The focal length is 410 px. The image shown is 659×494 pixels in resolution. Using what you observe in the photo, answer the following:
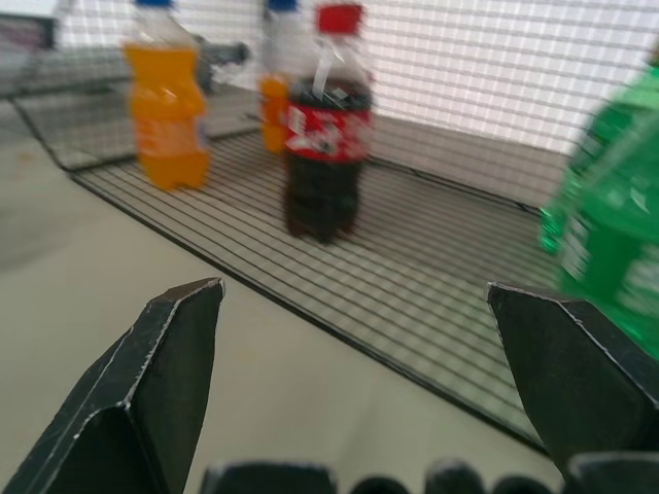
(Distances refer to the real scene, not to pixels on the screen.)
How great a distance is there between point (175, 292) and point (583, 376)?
3.12 inches

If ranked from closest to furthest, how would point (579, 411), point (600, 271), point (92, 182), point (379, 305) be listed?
point (579, 411) < point (600, 271) < point (379, 305) < point (92, 182)

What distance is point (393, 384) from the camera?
0.198 m

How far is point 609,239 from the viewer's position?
15.3 cm

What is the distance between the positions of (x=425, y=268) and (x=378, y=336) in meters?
0.085

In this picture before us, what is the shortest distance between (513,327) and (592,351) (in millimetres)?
25

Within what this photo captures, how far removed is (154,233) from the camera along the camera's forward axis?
0.297 metres

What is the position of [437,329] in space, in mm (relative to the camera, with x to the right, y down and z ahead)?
(65, 48, 234)

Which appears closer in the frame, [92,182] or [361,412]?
[361,412]

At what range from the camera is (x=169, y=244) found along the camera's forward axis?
28.6 cm

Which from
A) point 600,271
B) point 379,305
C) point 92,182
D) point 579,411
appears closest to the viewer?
point 579,411

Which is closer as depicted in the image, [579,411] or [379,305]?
[579,411]

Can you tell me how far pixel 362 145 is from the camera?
0.288 m

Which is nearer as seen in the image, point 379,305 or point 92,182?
point 379,305

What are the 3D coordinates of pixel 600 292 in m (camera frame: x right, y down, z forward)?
(0.111, 0.019, 0.162)

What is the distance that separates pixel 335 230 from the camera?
310mm

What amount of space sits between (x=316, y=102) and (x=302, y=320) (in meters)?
0.138

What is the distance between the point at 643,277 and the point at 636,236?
1.7cm

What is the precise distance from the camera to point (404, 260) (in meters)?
0.297

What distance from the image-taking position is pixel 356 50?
28.0 cm

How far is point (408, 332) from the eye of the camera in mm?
230

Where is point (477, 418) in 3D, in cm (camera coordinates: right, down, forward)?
(7.0, 7.9, 18.5)

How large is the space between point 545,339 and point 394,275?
7.85 inches
